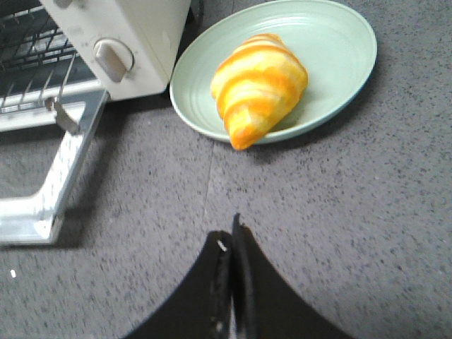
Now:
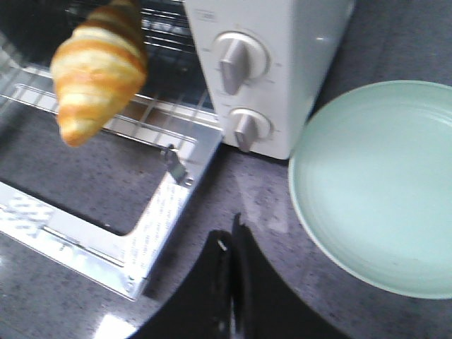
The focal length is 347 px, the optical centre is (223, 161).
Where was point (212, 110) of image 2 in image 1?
[94, 77]
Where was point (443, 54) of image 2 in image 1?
out of view
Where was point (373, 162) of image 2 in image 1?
hidden
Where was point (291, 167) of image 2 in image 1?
[171, 94]
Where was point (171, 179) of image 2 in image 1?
[67, 135]
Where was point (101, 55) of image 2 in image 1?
out of view
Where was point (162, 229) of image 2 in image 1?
[64, 172]
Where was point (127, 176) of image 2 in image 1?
[38, 167]
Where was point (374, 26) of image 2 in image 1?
out of view
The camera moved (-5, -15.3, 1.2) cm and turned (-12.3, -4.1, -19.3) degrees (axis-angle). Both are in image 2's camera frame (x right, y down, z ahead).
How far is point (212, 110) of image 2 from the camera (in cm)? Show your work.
In image 1: (94, 77)
Lens distortion: small
Corrected for the turn = (94, 77) rotated by (12.3, 4.1, 19.3) degrees = (161, -41)
Disparity in y = -41 - 110 = -151 px
Pixels from centre = -41 - 161 = -202 px
Depth = (focal length · move down - pixels from centre · move ahead) / disparity = (347 · (-15.3) - (-202) · 1.2) / (-151) = (-5309.1 - (-242.4)) / (-151) = -5066.7 / (-151) = 33.6 cm
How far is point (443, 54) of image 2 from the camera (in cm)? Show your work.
In image 1: out of view, so can't triangulate
Estimated depth ≈ 37.5 cm
